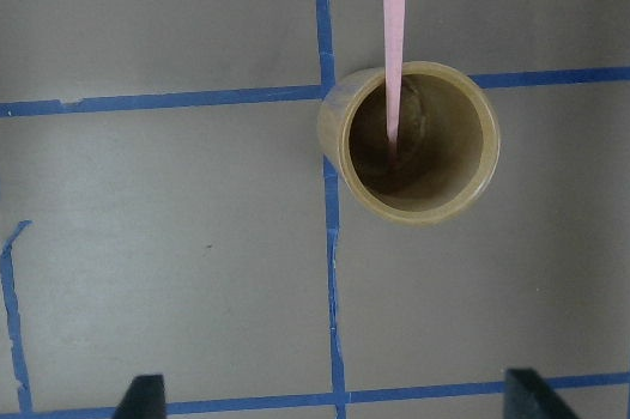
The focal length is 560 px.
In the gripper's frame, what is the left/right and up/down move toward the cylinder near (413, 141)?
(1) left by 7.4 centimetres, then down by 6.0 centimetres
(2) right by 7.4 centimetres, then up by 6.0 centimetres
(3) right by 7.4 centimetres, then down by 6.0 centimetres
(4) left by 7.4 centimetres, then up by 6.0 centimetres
2
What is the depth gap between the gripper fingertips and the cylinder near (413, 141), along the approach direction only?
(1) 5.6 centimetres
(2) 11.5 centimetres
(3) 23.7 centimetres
3
